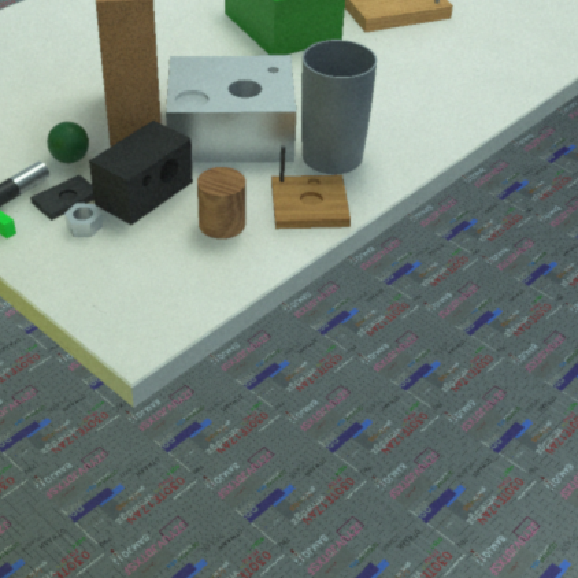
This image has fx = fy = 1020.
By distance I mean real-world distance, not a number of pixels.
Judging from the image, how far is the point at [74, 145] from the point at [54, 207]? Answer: ~8.1 cm
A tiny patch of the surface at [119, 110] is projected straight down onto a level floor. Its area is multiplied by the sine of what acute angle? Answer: ~0°
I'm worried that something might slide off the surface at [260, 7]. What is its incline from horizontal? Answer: ~90°
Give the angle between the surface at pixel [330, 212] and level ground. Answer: ~2°
